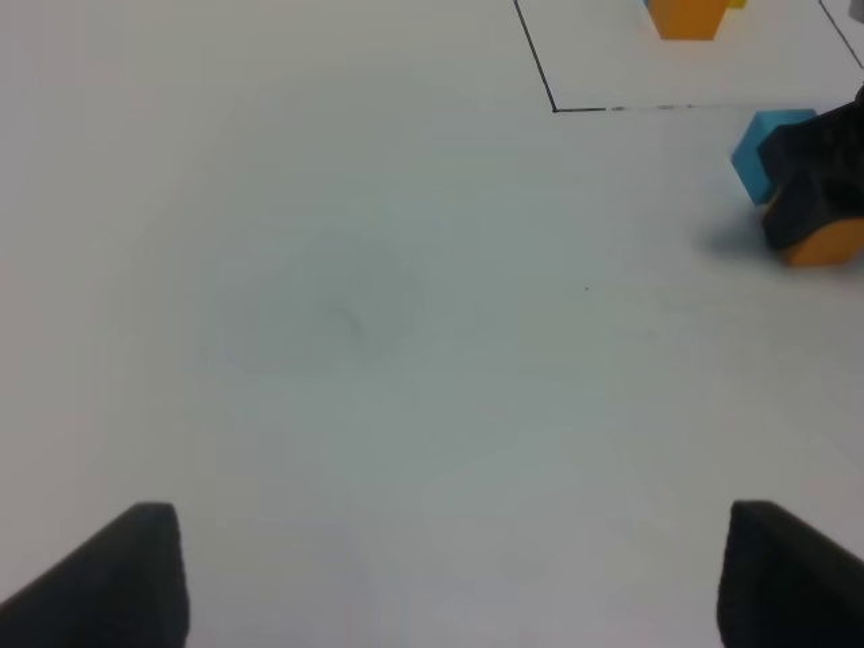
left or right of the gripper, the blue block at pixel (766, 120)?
Pretty sure it's right.
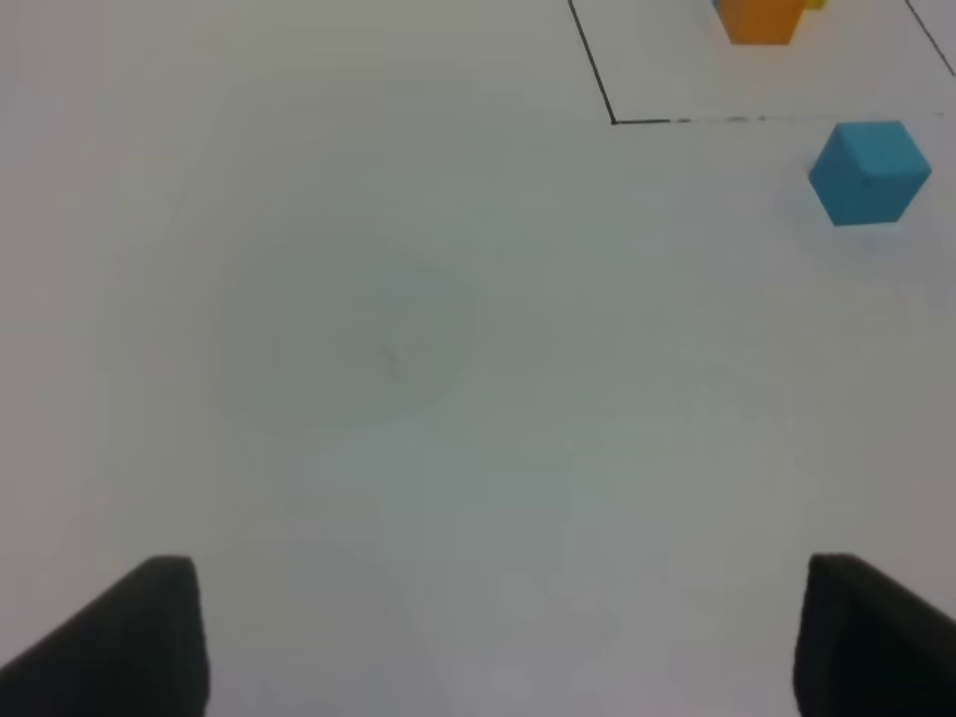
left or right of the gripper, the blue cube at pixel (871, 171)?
Pretty sure it's right.
